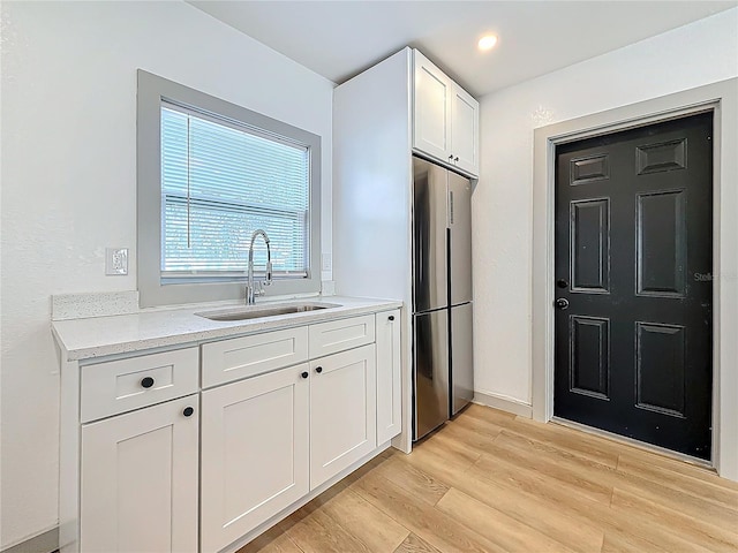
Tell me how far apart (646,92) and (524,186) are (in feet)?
2.78

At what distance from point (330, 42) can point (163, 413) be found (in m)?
2.17

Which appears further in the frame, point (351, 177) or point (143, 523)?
point (351, 177)

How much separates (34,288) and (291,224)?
1.35m

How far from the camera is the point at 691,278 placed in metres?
2.00

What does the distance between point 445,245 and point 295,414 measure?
1.51 m

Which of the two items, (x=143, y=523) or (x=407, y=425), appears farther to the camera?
(x=407, y=425)

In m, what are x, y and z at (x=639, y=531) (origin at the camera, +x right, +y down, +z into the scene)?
(1.18, 1.11, 1.45)

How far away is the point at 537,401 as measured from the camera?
2.47 meters

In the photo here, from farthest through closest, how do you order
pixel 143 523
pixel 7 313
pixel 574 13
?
pixel 574 13 > pixel 7 313 > pixel 143 523

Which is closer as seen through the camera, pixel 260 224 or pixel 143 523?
pixel 143 523

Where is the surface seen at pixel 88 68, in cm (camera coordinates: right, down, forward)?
(-123, -91, 146)

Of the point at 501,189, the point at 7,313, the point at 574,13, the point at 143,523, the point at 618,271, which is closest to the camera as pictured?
the point at 143,523

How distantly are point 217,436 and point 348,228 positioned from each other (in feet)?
5.13

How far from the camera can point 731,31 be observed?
5.93ft

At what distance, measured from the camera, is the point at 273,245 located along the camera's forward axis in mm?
2248

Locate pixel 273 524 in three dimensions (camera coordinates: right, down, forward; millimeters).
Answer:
(-423, 1105, 1480)

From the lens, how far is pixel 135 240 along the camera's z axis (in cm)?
160

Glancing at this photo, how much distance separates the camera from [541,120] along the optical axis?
8.10 ft

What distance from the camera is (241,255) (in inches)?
81.4

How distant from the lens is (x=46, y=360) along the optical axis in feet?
4.46

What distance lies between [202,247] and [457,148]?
74.1 inches

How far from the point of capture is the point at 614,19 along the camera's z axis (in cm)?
188
